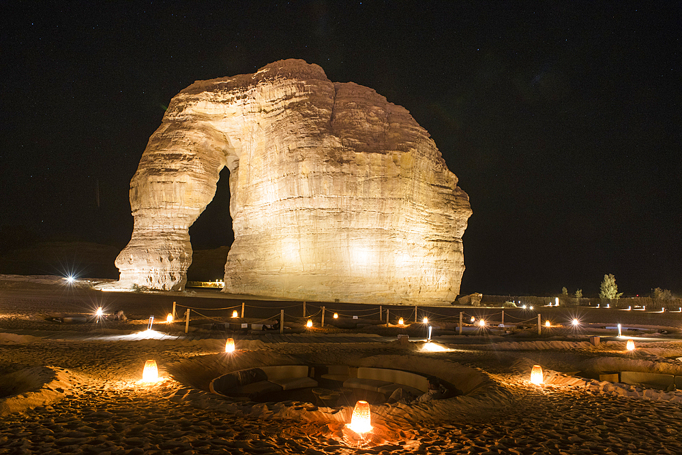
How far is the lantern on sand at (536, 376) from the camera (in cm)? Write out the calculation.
Opposite edges: (535, 365), (537, 384)
True span ~ 34.9 cm
Span in the image = sqrt((537 - 535)**2 + (384 - 365)**2) = 19 px
Focal length ~ 380 px
Distance from the camera = focal length * true span / span in the image = 380 * 34.9 / 19 = 698.0 cm
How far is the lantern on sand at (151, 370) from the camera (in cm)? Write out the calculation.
Opposite edges: (150, 359), (150, 382)
True span ~ 34.9 cm
Span in the image = 382 - 359 = 23 px
Distance from the camera = focal length * true span / span in the image = 380 * 34.9 / 23 = 576.6 cm
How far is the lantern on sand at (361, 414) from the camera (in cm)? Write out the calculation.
Opposite edges: (359, 400), (359, 433)
True span ~ 35.0 cm
Span in the image = 433 - 400 = 33 px
Distance from the camera = focal length * true span / span in the image = 380 * 35.0 / 33 = 403.0 cm
